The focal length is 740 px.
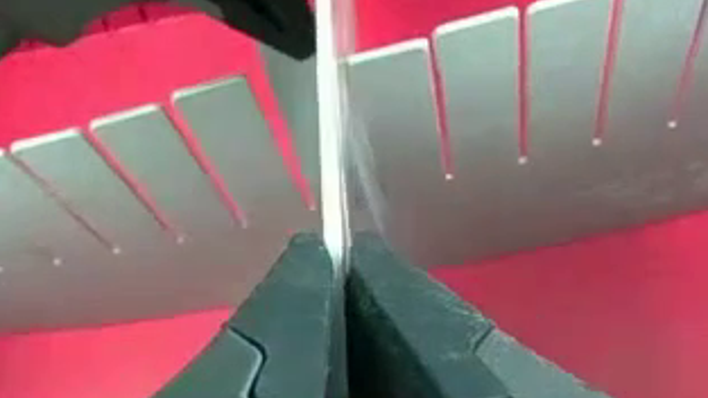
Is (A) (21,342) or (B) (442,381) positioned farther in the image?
(A) (21,342)

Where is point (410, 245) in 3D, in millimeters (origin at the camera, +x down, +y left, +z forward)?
(23, -28, 393)

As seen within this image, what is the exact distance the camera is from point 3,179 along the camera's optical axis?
0.937 ft

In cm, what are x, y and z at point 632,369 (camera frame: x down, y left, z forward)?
(8.2, -13.3, 38.0)

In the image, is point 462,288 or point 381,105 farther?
point 462,288

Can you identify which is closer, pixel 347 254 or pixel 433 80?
pixel 347 254

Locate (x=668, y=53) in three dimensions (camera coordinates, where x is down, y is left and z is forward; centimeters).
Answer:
(-5.5, -11.5, 28.3)

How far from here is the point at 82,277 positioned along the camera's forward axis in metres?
0.37

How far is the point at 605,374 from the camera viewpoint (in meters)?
0.38

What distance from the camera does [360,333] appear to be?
0.09 meters

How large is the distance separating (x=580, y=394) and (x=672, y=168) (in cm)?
32.5

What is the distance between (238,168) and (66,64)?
0.983ft

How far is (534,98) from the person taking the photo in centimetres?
29.8

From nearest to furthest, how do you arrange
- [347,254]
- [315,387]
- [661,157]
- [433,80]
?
[315,387]
[347,254]
[433,80]
[661,157]

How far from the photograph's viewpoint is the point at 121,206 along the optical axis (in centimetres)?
31.6

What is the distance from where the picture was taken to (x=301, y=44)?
28.3cm

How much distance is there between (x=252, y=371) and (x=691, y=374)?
35.8cm

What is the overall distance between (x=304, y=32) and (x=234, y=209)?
0.09 metres

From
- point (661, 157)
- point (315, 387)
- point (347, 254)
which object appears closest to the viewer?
point (315, 387)

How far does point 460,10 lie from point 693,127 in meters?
0.20

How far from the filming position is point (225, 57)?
513 mm

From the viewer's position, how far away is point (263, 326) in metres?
0.07

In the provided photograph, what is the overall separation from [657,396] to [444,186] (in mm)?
144
